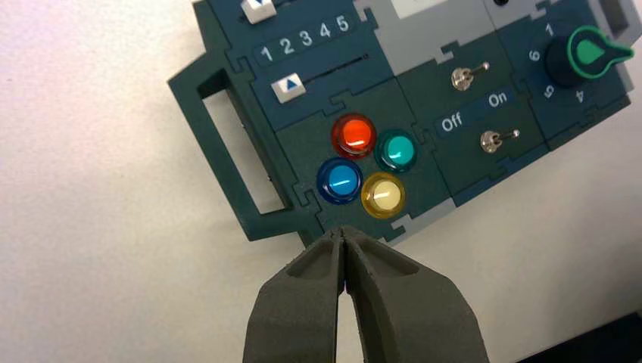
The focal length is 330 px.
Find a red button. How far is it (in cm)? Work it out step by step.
Location: (353, 130)
Edges: (354, 113), (354, 158)
Size in pixels = 158 - 113 = 45 px
Real size ≈ 3.1 cm
Distance = focal length · real size / size in pixels = 330 · 3.1 / 45 = 22.7 cm
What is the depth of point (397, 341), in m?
0.069
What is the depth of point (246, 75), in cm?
22.0
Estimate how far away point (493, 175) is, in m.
0.258
